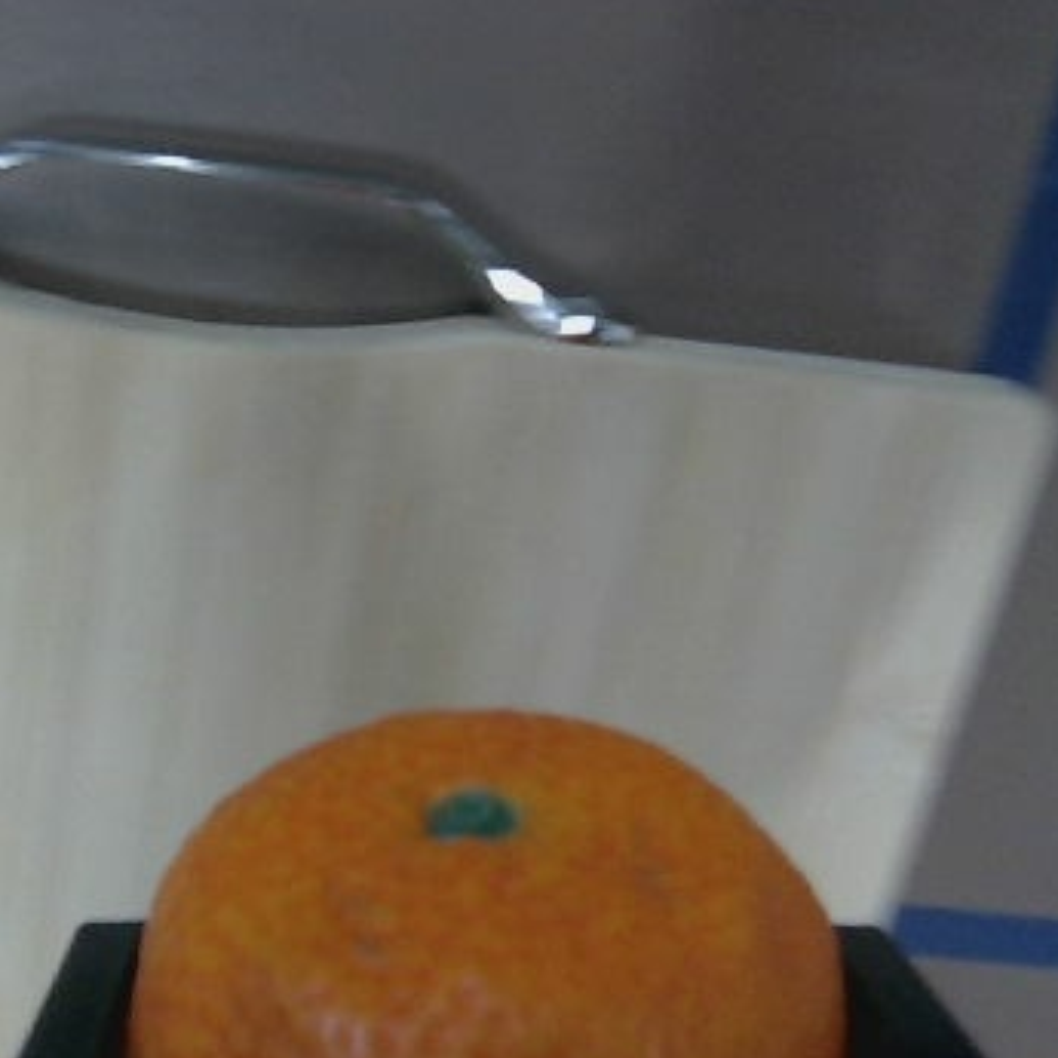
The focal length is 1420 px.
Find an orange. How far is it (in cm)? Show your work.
Location: (486, 976)
Opposite edges: (139, 975), (838, 975)
Apparent span = 838 − 139 = 699 px
True span ≈ 6.6 cm
Depth = focal length × true span / apparent span = 1420 × 6.6 / 699 = 13.4 cm
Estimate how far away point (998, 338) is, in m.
0.202
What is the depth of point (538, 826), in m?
0.140
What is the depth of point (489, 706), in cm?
21.3
